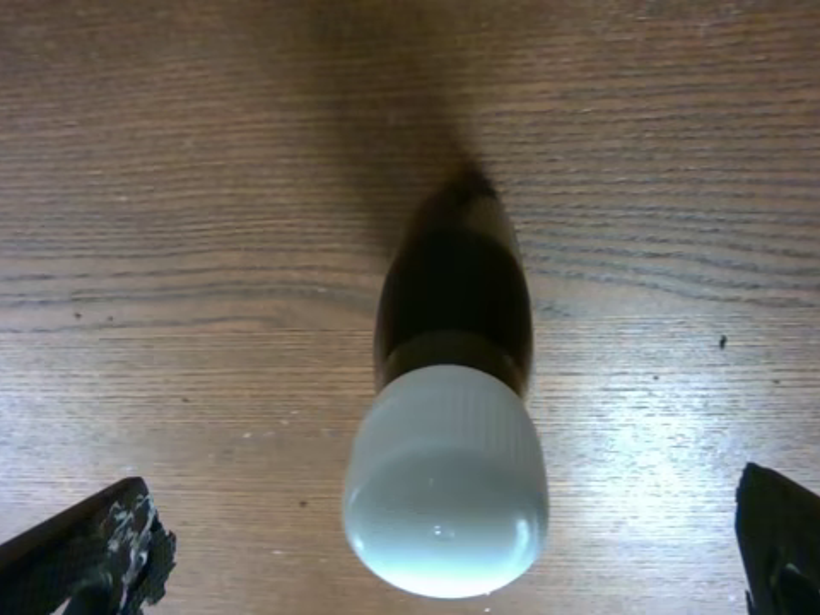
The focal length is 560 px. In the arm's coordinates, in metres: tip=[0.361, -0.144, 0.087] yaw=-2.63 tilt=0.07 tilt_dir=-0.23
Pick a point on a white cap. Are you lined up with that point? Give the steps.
White cap: pixel (445, 487)
Going straight down, the gripper lands at: (421, 509)
Error right in the image ~ 0.004 m
Error up in the image ~ 0.019 m
Image right, in the arm's axes = (cos(yaw), sin(yaw)) = (cos(-2.63), sin(-2.63)) = (-0.872, -0.490)
Image up, in the arm's axes = (-sin(yaw), cos(yaw)) = (0.490, -0.872)
Move = error right * image right + error up * image up = 0.004 * (-0.872, -0.490) + 0.019 * (0.490, -0.872) = (0.006, -0.019) m
Goal = tip + move = (0.361, -0.144) + (0.006, -0.019) = (0.367, -0.163) m
Distance to move = sqrt(0.006**2 + (-0.019)**2) = 0.01992 m
Lined up (within 0.02 m)? 0.01992 < 0.02, so yes
